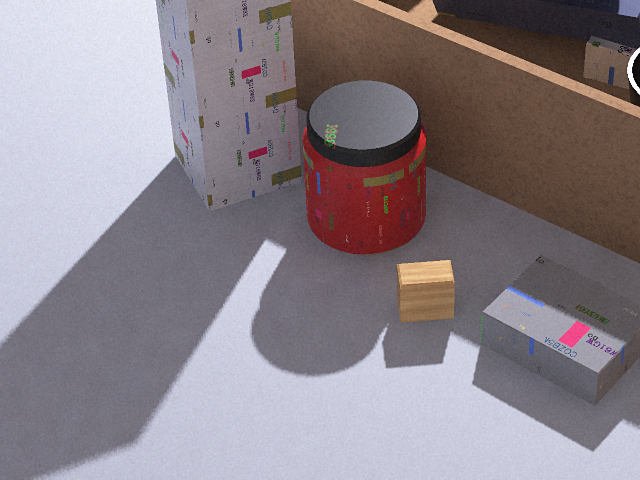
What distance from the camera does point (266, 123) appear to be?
1.186 meters

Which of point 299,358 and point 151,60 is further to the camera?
point 151,60

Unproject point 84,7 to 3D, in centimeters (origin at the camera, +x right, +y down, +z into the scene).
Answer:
(-19.0, -18.8, 140.1)

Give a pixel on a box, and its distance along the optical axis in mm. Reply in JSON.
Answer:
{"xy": [564, 329], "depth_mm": 1079}

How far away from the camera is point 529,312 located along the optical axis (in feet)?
3.580

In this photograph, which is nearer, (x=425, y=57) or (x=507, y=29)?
(x=425, y=57)

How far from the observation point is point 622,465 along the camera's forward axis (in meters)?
1.037

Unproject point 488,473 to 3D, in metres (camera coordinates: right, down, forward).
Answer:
(0.101, 0.140, 1.037)

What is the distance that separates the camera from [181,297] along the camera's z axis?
3.791 ft

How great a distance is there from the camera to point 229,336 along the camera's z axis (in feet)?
3.699

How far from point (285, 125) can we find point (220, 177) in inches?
2.27

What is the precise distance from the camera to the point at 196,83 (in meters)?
1.138

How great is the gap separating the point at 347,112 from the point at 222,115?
87 mm

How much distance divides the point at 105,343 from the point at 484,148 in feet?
0.956

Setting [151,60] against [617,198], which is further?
[151,60]

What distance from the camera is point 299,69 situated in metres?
1.269

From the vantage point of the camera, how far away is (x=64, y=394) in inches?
43.16

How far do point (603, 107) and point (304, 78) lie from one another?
25.9cm
